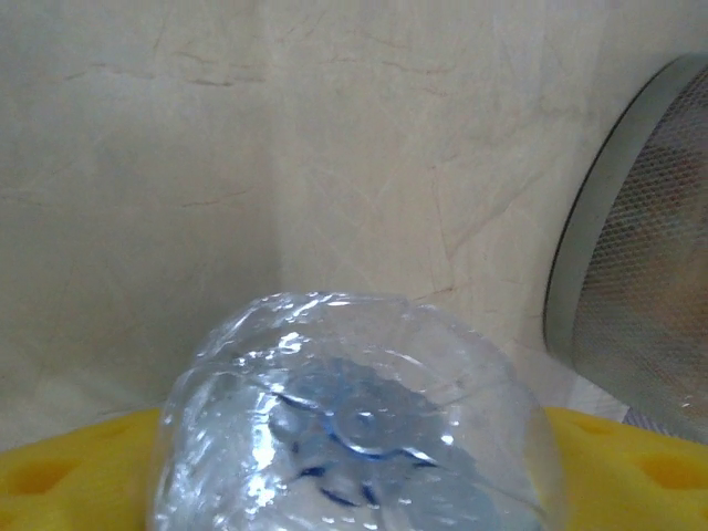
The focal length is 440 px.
Q: Taking depth into account, what's the distance between the surface at (138, 128) and the surface at (470, 345)?
A) 167 mm
B) 106 mm
A: A
Q: Range to the surface at (108, 428)?
A) 55 mm
B) 79 mm
A: B
Q: Check whether the distance from the camera to the surface at (422, 151) exceeds 90 mm.
A) No
B) Yes
A: B
